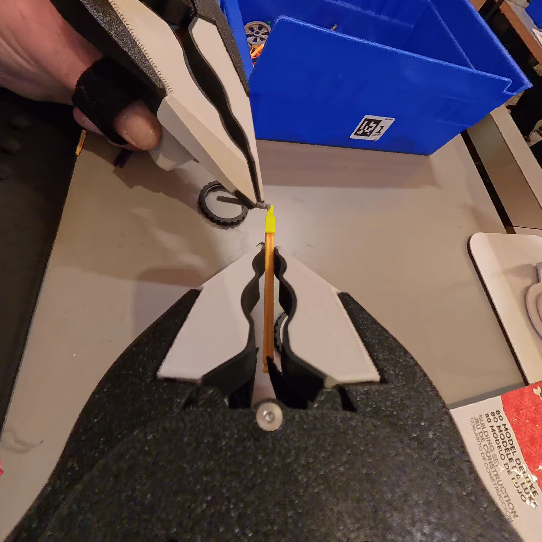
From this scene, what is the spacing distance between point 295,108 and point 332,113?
4.0 centimetres

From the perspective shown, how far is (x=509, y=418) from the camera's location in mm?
206

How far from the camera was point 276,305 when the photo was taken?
19.2 centimetres

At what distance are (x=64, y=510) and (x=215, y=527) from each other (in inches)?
1.03

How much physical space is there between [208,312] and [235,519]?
0.184 feet

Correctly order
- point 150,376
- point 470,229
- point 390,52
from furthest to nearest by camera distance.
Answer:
point 470,229 > point 390,52 > point 150,376

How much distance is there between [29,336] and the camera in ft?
0.462

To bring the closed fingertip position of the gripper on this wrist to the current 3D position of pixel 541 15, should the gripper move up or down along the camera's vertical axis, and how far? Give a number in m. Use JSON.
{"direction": "up", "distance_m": 1.467}

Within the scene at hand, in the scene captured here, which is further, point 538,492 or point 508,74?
point 508,74

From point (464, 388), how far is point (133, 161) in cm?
36.5

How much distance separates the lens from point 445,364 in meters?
0.215

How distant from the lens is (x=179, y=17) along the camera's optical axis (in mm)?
124

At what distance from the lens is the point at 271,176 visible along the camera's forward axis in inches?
9.36

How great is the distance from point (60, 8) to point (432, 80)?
271 mm

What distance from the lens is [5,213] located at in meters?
0.143

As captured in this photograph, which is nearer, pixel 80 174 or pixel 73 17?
pixel 73 17

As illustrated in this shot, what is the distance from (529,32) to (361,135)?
1959mm

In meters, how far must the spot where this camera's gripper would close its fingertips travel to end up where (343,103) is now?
0.177

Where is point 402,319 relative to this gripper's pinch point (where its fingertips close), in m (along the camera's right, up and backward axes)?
(0.126, -0.062, -0.067)

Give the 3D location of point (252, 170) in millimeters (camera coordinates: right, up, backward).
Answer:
(-11, 60, -136)

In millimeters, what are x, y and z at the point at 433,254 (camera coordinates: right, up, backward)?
(187, 19, -262)

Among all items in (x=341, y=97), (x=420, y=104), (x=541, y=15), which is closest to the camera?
(x=341, y=97)

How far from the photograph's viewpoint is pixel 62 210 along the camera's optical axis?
171 mm

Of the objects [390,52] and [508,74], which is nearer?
[390,52]

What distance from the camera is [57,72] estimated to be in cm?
11.4

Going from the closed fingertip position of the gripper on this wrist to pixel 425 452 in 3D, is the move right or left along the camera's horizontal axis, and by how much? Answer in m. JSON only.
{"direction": "right", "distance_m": 0.033}

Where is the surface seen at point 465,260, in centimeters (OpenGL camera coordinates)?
(23.4, 1.2, -27.3)
